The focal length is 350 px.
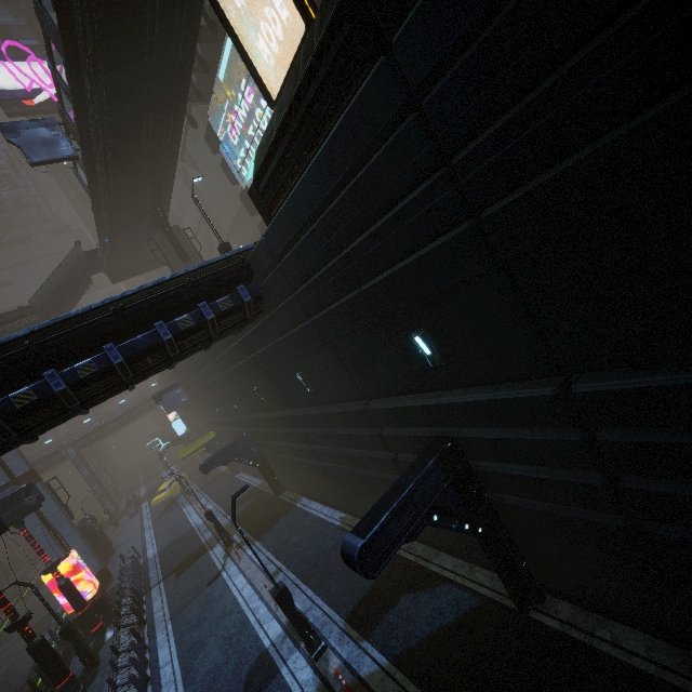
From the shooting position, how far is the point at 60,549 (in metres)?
24.8

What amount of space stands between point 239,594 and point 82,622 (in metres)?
12.4

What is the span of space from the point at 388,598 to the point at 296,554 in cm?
645

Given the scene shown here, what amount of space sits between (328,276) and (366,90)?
4.02 m

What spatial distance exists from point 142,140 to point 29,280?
8523cm

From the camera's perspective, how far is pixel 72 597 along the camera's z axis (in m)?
18.3

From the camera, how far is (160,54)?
52.6 feet

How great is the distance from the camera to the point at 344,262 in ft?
26.5

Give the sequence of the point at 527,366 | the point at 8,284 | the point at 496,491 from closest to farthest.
the point at 527,366
the point at 496,491
the point at 8,284

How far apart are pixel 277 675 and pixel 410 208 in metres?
14.1

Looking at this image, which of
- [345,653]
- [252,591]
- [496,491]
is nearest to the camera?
[496,491]

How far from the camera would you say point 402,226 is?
6.44 meters

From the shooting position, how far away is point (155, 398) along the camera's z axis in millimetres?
30891

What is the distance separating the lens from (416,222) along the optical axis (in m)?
6.18

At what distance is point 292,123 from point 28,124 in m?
21.8

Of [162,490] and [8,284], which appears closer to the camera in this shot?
[162,490]

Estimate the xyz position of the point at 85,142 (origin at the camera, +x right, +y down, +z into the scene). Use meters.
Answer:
(-14.48, -11.35, 19.27)

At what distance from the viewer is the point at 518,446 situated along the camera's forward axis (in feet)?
23.1

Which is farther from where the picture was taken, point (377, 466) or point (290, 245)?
point (377, 466)

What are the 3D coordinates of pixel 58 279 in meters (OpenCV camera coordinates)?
(-24.37, -5.65, 29.38)

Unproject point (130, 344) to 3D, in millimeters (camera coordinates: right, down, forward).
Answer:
(-5850, -44, 9383)

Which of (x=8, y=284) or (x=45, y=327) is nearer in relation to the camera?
(x=45, y=327)

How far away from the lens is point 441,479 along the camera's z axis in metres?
7.83
